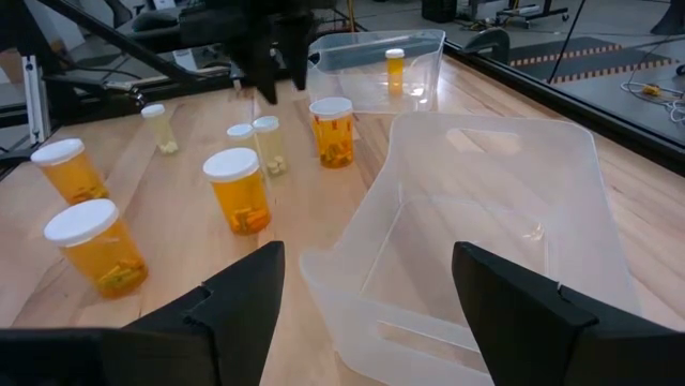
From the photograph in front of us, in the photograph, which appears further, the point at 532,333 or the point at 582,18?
the point at 582,18

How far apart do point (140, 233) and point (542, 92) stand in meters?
0.51

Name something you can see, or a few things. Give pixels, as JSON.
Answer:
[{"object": "tilted clear bin", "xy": [503, 151]}]

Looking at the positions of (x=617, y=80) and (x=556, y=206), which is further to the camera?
(x=617, y=80)

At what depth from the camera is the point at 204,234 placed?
1.044ft

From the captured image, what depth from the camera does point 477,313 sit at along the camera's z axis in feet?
0.30

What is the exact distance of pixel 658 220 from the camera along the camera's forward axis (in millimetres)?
274

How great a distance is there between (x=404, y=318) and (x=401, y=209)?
18.0 centimetres

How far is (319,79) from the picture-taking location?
1.607 feet

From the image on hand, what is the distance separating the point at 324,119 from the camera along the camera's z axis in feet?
1.15

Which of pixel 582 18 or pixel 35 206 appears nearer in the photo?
pixel 35 206

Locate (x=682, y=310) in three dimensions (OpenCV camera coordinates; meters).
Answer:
(0.209, 0.070, 0.211)

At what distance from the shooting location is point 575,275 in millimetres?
223

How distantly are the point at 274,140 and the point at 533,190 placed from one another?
9.72 inches

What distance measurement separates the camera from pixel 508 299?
77 mm

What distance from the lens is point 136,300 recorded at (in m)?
0.26

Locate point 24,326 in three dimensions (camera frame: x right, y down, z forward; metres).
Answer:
(-0.228, 0.095, 0.249)

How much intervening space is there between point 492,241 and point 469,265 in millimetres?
199
